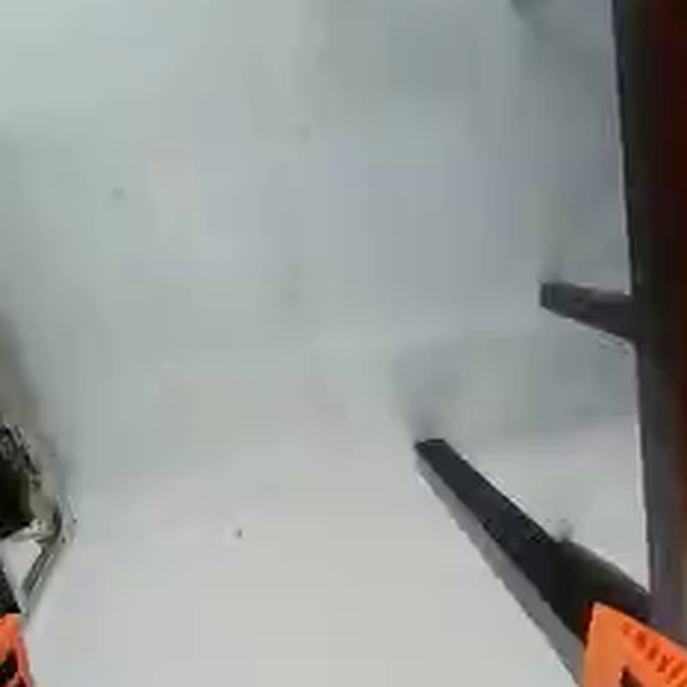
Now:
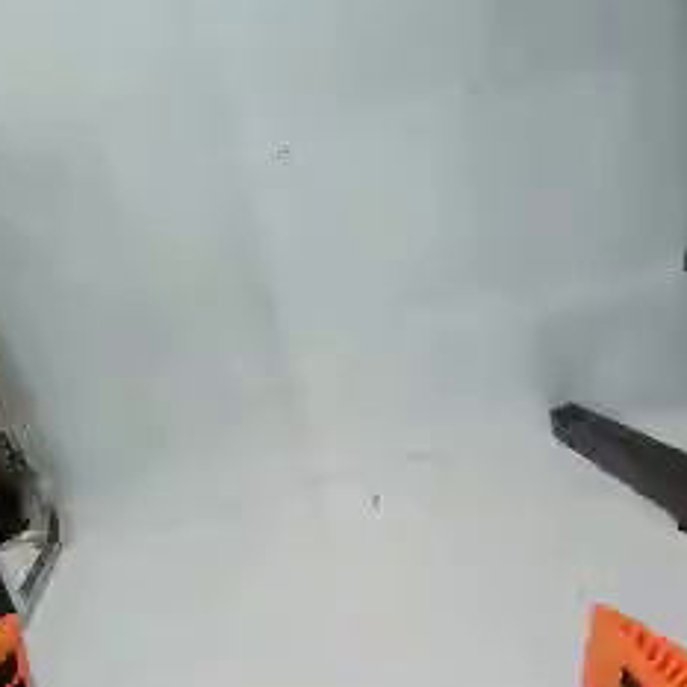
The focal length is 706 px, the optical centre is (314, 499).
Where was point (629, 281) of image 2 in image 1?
[482, 321]
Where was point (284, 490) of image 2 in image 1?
[146, 527]
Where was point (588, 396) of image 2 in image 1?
[450, 433]
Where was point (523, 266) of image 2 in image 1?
[373, 305]
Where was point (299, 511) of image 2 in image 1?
[162, 547]
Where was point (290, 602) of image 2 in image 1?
[160, 637]
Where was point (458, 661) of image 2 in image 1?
out of view
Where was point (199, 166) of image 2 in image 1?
[35, 208]
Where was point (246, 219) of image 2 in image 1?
[86, 260]
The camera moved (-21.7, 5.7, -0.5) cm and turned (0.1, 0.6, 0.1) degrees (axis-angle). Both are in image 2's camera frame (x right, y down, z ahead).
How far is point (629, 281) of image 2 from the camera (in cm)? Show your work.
Same point in image 1: (482, 321)
Lens distortion: small
With the camera's turn undone = (482, 321) rotated by (-0.1, -0.6, -0.1) degrees = (474, 322)
Parallax in x = 474 − 629 = -155 px
Pixels from centre = 474 − 314 = 160 px
Depth = (focal length × move right − pixels from centre × move ahead) / parallax = (706 × (-21.7) − 160 × (-0.5)) / (-155) = (-15320.2 − (-80)) / (-155) = -15240.2 / (-155) = 98.3 cm
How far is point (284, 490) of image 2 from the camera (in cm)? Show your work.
Same point in image 1: (146, 527)
Lens distortion: small
With the camera's turn undone = (146, 527) rotated by (-0.1, -0.6, -0.1) degrees = (138, 529)
Parallax in x = 138 − 284 = -146 px
Pixels from centre = 138 − 314 = -176 px
Depth = (focal length × move right − pixels from centre × move ahead) / parallax = (706 × (-21.7) − (-176) × (-0.5)) / (-146) = (-15320.2 − 88) / (-146) = -15408.2 / (-146) = 105.5 cm
